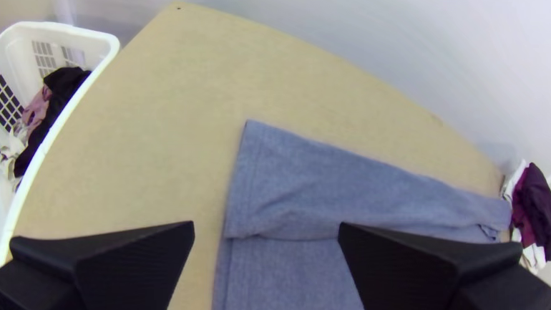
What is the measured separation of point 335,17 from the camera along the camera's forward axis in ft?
1.407

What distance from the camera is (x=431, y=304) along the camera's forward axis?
46 mm

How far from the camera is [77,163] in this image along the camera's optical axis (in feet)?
0.683

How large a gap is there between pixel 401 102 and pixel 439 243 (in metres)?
0.450

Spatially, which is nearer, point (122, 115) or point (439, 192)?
point (122, 115)

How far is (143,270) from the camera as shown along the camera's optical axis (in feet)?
0.203

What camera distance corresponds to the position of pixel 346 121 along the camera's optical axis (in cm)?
35.8

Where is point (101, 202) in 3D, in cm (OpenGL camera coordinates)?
(-17.6, -4.6, -20.3)

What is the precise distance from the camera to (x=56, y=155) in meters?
0.201

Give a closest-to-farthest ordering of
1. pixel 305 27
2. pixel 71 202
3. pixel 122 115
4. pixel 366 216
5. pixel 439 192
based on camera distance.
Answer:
1. pixel 71 202
2. pixel 122 115
3. pixel 366 216
4. pixel 439 192
5. pixel 305 27

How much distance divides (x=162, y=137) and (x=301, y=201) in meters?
0.174

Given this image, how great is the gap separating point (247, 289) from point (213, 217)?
8.0 centimetres

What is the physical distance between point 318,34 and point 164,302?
521 mm

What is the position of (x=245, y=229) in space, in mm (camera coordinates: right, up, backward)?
(-30, -74, -235)

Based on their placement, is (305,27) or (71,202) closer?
(71,202)

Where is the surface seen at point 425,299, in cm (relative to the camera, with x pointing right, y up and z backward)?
(4.1, -3.8, -4.9)

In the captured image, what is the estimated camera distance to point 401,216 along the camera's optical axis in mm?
293

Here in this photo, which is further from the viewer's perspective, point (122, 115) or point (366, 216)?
point (366, 216)

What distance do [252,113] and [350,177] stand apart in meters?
0.150

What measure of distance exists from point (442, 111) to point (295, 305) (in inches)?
23.76

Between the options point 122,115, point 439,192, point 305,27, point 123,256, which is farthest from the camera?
point 305,27

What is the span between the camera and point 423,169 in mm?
375

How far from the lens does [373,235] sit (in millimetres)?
79
